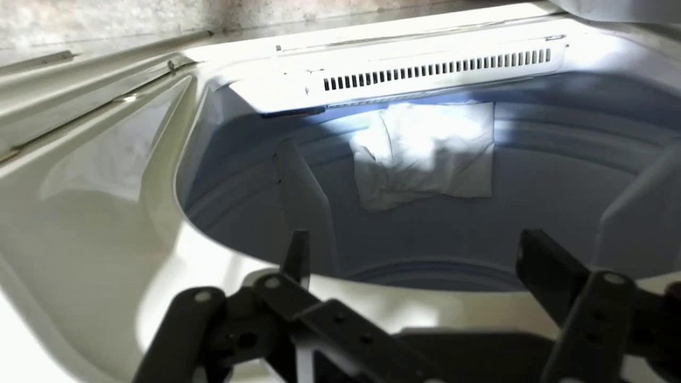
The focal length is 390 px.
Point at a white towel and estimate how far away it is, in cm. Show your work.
Location: (425, 159)
Edges: (354, 162), (494, 143)
Size in pixels = √((494 − 354)² + (162 − 143)²) = 141 px
Real size ≈ 26.6 cm
Depth = focal length × real size / size in pixels = 390 × 26.6 / 141 = 73.6 cm
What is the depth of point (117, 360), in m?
0.156
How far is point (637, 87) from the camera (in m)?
0.509
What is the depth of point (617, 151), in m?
0.602
